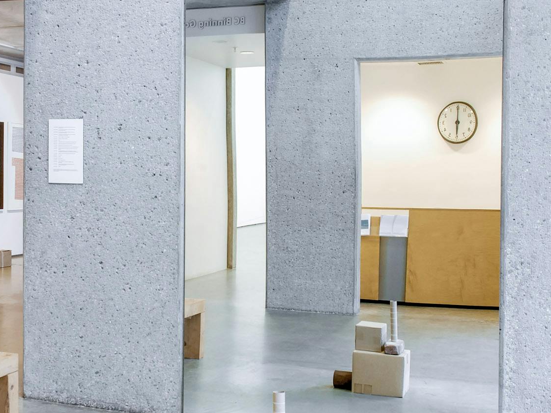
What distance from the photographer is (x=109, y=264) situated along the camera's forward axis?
14.8 feet

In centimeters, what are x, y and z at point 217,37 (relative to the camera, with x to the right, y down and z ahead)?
(-34, -98, 474)

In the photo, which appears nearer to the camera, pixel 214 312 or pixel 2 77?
pixel 214 312

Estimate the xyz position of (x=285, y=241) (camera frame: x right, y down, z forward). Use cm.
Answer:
(5, 20, 469)

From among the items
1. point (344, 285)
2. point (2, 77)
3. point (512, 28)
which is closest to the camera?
point (512, 28)

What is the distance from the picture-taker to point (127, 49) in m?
4.49

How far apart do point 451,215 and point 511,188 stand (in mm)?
472

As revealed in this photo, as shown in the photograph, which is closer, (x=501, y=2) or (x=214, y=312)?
(x=501, y=2)

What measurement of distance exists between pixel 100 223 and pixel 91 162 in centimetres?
35

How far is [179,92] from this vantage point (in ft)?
14.5

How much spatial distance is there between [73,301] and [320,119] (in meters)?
1.76

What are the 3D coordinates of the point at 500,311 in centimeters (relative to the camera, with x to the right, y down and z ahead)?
(105, 50, 392)

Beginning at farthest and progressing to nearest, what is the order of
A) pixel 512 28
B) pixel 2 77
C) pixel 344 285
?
pixel 2 77 > pixel 344 285 > pixel 512 28

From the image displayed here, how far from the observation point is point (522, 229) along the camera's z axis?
3.87m

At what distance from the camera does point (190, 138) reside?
14.8 ft

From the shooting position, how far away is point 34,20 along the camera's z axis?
15.3ft

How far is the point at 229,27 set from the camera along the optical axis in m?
4.72

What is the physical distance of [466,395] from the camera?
4.35 metres

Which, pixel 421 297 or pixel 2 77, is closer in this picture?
pixel 421 297

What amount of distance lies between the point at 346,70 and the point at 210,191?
100 centimetres

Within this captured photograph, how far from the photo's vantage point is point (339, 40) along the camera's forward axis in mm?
4627

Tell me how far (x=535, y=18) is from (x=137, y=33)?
2022mm

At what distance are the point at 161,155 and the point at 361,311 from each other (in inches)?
55.1
